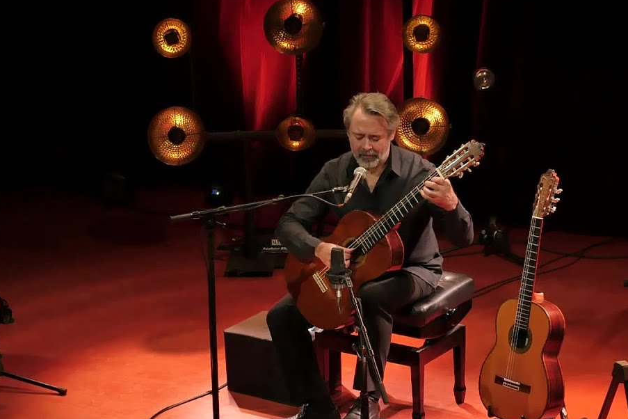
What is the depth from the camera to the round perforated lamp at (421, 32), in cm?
667.8
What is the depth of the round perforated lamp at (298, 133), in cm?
685.5
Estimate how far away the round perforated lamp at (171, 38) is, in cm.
694.1
